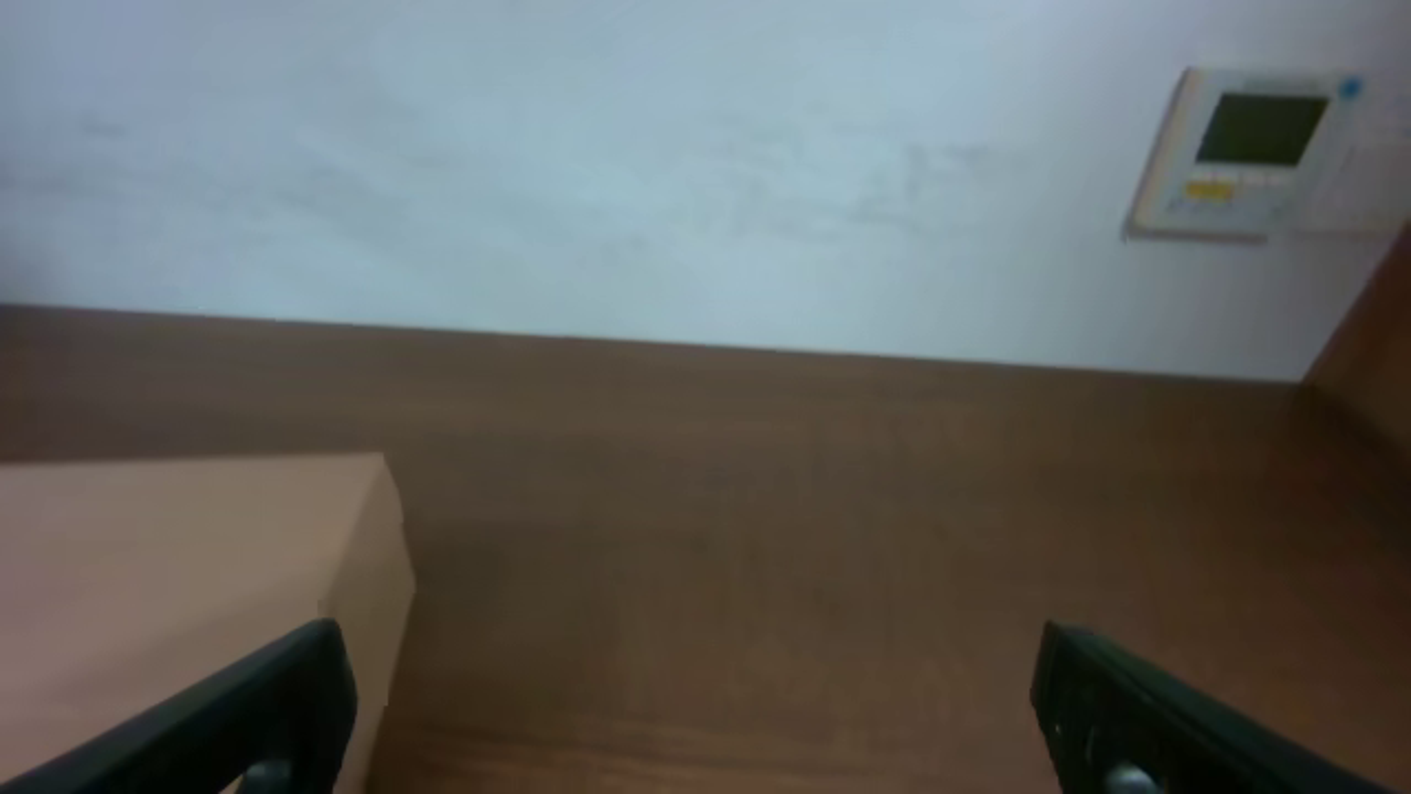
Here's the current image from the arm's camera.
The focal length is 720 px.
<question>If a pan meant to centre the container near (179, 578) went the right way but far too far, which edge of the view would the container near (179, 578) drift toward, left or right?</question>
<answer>Right.</answer>
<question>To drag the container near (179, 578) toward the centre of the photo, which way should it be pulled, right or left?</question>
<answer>Right.</answer>
